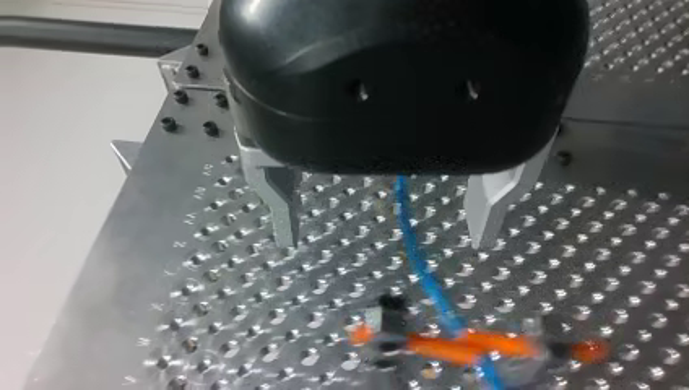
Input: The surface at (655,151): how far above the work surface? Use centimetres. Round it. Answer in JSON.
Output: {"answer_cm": 0}
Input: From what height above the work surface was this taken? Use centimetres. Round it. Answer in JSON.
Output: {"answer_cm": 24}
